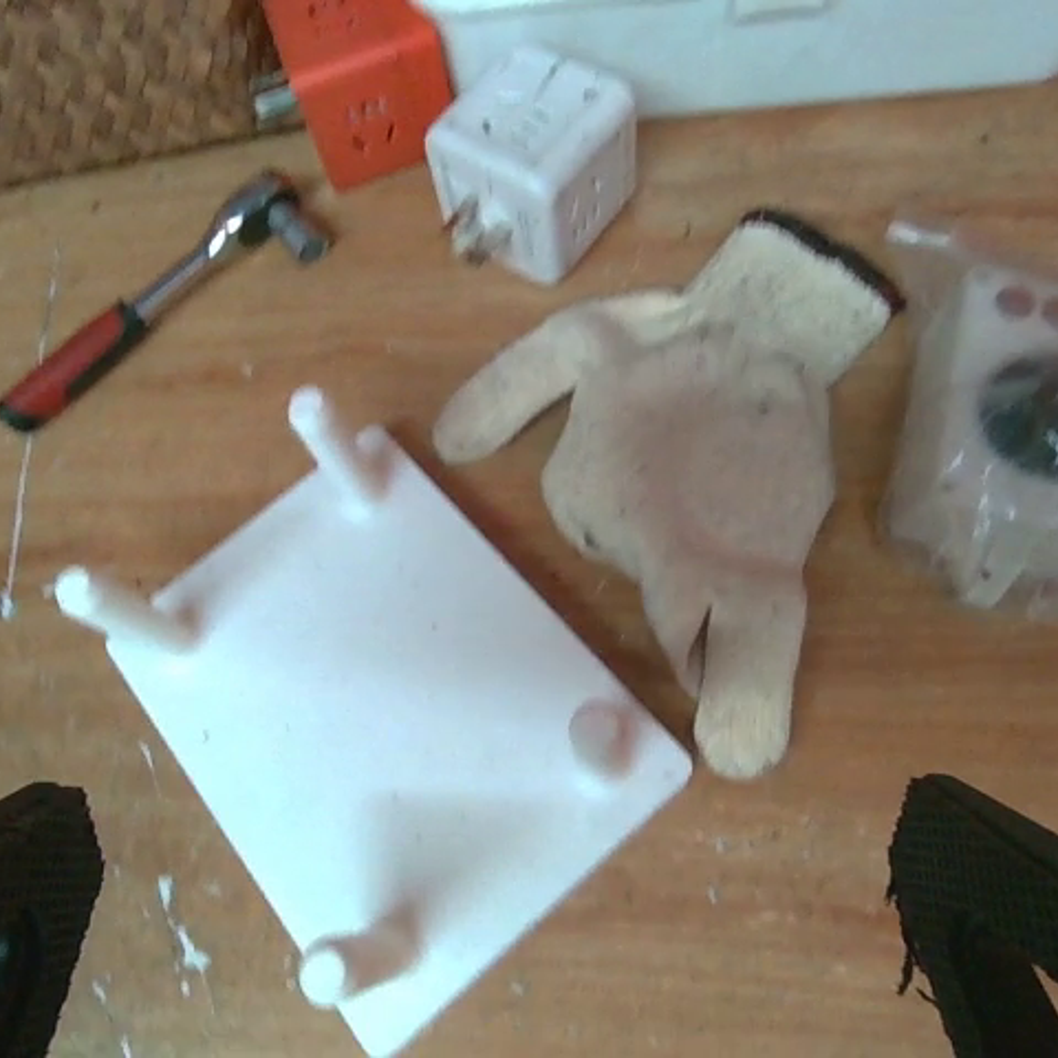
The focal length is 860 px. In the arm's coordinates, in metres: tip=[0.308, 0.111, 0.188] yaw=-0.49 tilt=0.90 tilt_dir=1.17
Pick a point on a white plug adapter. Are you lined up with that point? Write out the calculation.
White plug adapter: at (532, 133)
Where the gripper would land if it went straight down: (569, 878)
Error right in the picture ≈ -0.002 m
Error up in the picture ≈ 0.236 m
Picture right, in the arm's axes = (cos(yaw), sin(yaw)) = (cos(-0.49), sin(-0.49)) = (0.882, -0.471)
Picture up, in the arm's axes = (-sin(yaw), cos(yaw)) = (0.471, 0.882)
Move = error right × picture right + error up × picture up = -0.002 × (0.882, -0.471) + 0.236 × (0.471, 0.882) = (0.109, 0.209) m
Goal = tip + move = (0.308, 0.111) + (0.109, 0.209) = (0.417, 0.320) m
Length of the move = √(0.109² + 0.209²) = 0.236 m
Lined up (within 0.02 m)? 0.236 ≥ 0.02, so no
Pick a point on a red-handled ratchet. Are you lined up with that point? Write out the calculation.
Red-handled ratchet: at (153, 298)
Where the gripper would land if it went straight down: (569, 878)
Error right in the picture ≈ -0.160 m
Error up in the picture ≈ 0.216 m
Picture right, in the arm's axes = (cos(yaw), sin(yaw)) = (cos(-0.49), sin(-0.49)) = (0.882, -0.471)
Picture up, in the arm's axes = (-sin(yaw), cos(yaw)) = (0.471, 0.882)
Move = error right × picture right + error up × picture up = -0.160 × (0.882, -0.471) + 0.216 × (0.471, 0.882) = (-0.039, 0.266) m
Goal = tip + move = (0.308, 0.111) + (-0.039, 0.266) = (0.269, 0.377) m
Length of the move = √((-0.039)² + 0.266²) = 0.269 m
Lined up (within 0.02 m)? 0.269 ≥ 0.02, so no
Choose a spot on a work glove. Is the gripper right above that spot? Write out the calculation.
Work glove: at (695, 463)
Where the gripper would land if it went straight down: (569, 878)
Error right in the picture ≈ 0.044 m
Error up in the picture ≈ 0.122 m
Picture right, in the arm's axes = (cos(yaw), sin(yaw)) = (cos(-0.49), sin(-0.49)) = (0.882, -0.471)
Picture up, in the arm's axes = (-sin(yaw), cos(yaw)) = (0.471, 0.882)
Move = error right × picture right + error up × picture up = 0.044 × (0.882, -0.471) + 0.122 × (0.471, 0.882) = (0.096, 0.087) m
Goal = tip + move = (0.308, 0.111) + (0.096, 0.087) = (0.404, 0.198) m
Length of the move = √(0.096² + 0.087²) = 0.130 m
Lined up (within 0.02 m)? 0.130 ≥ 0.02, so no
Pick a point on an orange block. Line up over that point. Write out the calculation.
Orange block: at (355, 76)
Where the gripper would land if it went straight down: (569, 878)
Error right in the picture ≈ -0.069 m
Error up in the picture ≈ 0.280 m
Picture right, in the arm's axes = (cos(yaw), sin(yaw)) = (cos(-0.49), sin(-0.49)) = (0.882, -0.471)
Picture up, in the arm's axes = (-sin(yaw), cos(yaw)) = (0.471, 0.882)
Move = error right × picture right + error up × picture up = -0.069 × (0.882, -0.471) + 0.280 × (0.471, 0.882) = (0.071, 0.279) m
Goal = tip + move = (0.308, 0.111) + (0.071, 0.279) = (0.379, 0.390) m
Length of the move = √(0.071² + 0.279²) = 0.288 m
Lined up already (within 0.02 m)? 0.288 ≥ 0.02, so no
